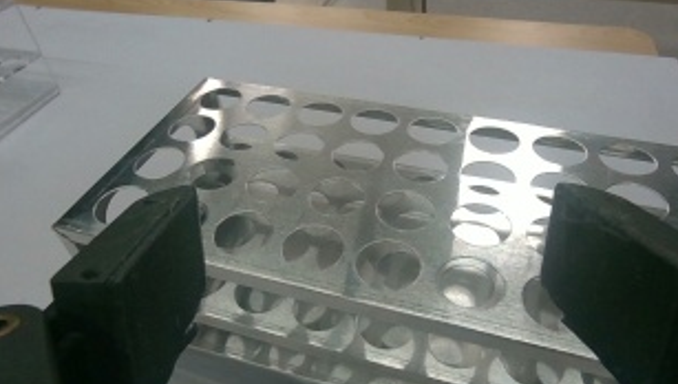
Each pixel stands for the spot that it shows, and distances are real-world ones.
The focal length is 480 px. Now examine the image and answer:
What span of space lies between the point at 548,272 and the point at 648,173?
3.87 inches

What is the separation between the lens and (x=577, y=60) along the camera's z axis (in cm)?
37.6

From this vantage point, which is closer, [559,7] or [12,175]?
[12,175]

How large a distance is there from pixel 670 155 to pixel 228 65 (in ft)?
1.047

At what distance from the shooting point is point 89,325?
0.068 m

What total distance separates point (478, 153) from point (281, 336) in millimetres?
95

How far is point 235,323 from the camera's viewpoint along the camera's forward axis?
161 millimetres

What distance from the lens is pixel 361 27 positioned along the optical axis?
48.4 cm

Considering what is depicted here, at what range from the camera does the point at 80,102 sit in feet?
1.190

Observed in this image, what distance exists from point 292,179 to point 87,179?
7.30 inches

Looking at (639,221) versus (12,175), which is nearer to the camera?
(639,221)

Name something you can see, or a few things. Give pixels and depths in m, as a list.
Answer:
- metal rack [392, 208]: 0.155 m

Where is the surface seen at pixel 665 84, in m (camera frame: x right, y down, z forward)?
(0.233, -0.076, 0.345)

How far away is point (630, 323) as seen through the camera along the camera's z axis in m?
0.077

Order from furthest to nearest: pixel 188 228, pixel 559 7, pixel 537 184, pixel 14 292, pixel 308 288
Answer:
pixel 559 7 > pixel 14 292 > pixel 537 184 > pixel 308 288 > pixel 188 228

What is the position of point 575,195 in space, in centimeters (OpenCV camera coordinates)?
(4.5, 0.1, 9.2)

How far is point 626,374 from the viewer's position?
0.255ft

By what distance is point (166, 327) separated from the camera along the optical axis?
0.265ft
